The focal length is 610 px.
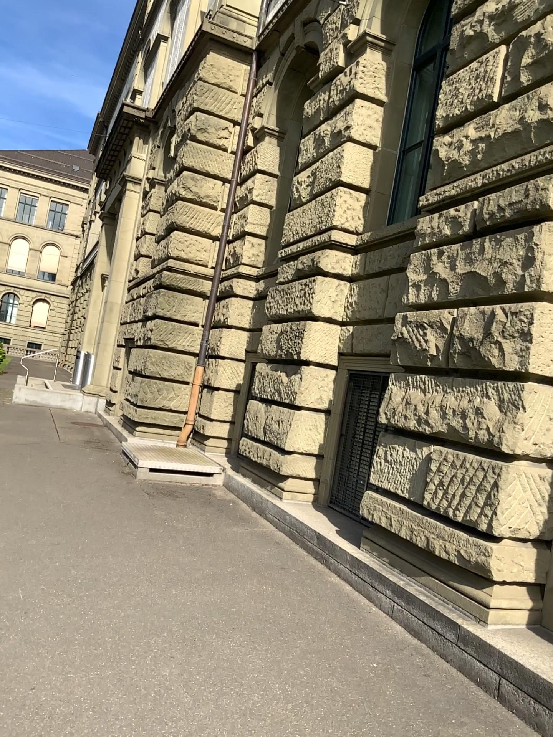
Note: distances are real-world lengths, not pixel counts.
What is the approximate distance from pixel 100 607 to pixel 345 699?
5.17 feet

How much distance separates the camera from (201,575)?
4543 mm

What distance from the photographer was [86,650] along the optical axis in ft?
10.5

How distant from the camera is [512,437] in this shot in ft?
12.5

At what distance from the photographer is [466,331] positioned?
4305 mm

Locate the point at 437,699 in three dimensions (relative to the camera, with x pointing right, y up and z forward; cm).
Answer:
(86, -179, 325)

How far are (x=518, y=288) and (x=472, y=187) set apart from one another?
3.65 feet

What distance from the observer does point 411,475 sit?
4621mm

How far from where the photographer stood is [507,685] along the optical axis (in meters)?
3.31

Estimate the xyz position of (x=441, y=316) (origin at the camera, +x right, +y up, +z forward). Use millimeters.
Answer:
(1239, 329, 4605)

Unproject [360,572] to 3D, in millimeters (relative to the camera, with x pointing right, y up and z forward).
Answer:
(665, -1672, 4832)

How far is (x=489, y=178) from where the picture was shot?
14.7 ft

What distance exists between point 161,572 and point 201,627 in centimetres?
90

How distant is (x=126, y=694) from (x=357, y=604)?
210 cm

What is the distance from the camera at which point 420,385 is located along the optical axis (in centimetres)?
470

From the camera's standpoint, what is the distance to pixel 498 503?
12.6ft
